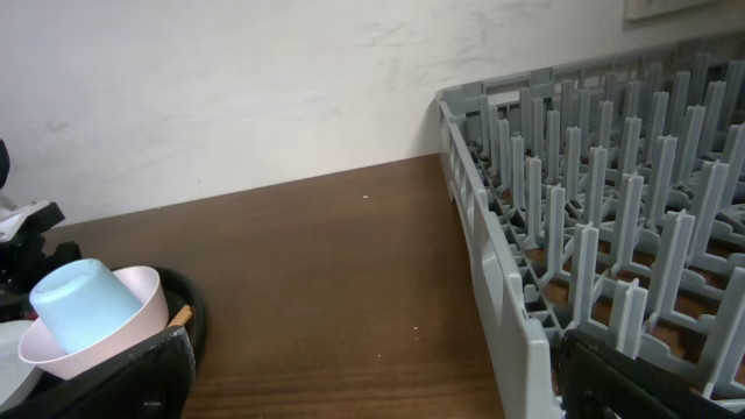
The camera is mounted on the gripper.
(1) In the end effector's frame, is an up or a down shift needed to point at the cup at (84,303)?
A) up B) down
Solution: B)
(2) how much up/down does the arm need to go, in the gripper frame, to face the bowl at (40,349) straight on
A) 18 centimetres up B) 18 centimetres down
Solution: B)
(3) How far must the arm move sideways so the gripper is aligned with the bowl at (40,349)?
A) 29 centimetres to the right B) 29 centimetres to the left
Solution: B)
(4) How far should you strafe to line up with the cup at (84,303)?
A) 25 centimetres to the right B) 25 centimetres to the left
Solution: B)
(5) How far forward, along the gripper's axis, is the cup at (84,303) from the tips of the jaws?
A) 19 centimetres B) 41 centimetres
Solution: A)
